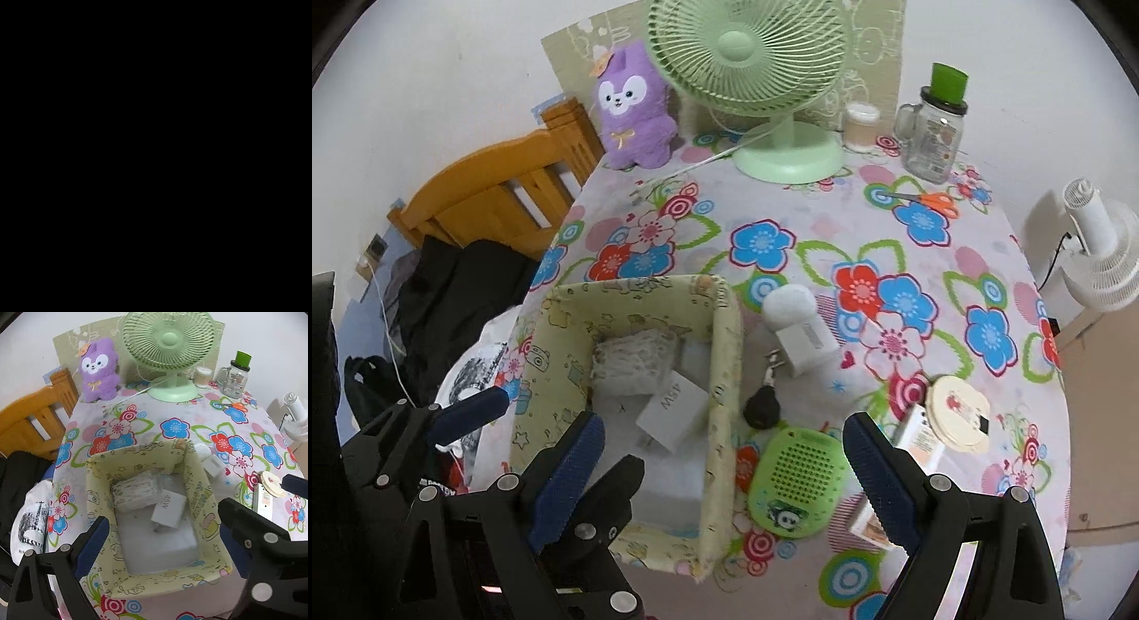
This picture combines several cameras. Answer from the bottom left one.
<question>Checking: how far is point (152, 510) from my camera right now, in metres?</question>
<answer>0.251 m.</answer>
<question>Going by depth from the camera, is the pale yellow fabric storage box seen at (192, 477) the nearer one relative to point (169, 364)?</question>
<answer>Yep.</answer>
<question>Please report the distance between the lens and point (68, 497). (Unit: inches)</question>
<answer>10.8 in.</answer>
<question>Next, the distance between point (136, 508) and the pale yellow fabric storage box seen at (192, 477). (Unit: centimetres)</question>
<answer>10.4 cm.</answer>
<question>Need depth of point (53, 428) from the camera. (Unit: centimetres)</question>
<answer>56.1 cm.</answer>
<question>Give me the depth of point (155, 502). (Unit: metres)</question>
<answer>0.227 m.</answer>
